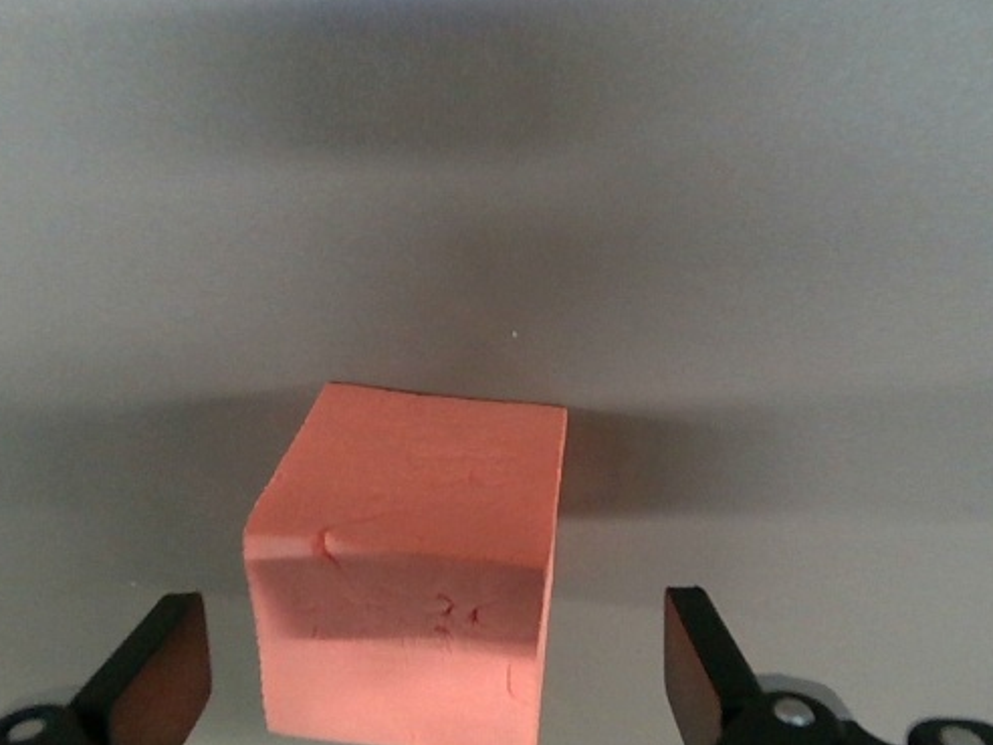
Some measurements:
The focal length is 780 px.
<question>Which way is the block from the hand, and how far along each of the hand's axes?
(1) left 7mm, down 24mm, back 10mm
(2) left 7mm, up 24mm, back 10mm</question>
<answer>2</answer>
